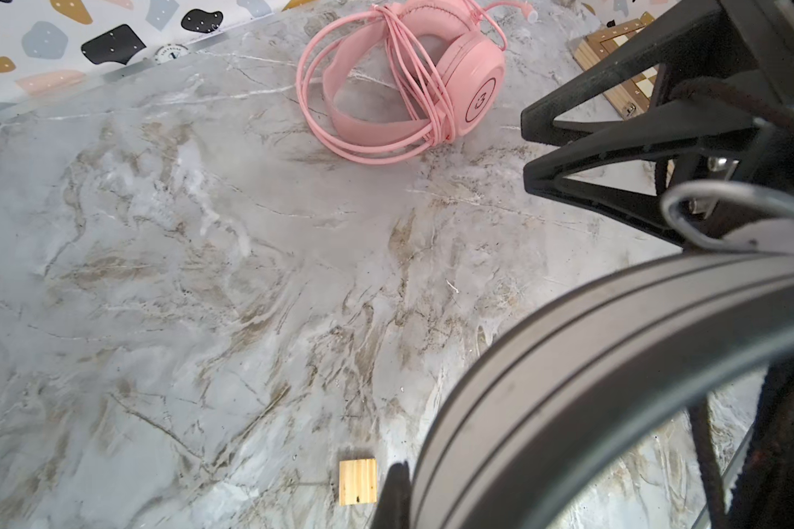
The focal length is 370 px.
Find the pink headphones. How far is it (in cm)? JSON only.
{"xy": [455, 87], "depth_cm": 37.8}
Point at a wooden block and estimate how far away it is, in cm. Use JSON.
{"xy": [357, 483], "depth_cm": 29.8}
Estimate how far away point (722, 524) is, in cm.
10.9
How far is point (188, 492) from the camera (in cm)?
28.8
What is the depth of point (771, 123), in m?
0.107
